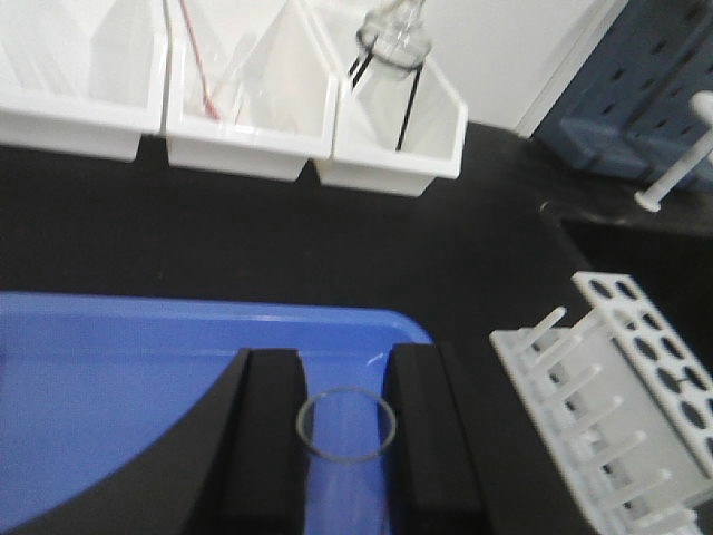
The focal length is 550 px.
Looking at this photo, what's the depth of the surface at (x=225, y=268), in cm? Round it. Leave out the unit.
45

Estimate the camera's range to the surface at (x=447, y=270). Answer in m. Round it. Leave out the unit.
0.57

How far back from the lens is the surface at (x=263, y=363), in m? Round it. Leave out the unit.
0.11

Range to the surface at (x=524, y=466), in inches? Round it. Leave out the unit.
3

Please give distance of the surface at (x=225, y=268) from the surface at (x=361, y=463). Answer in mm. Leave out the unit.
378

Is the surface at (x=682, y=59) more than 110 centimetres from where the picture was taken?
No

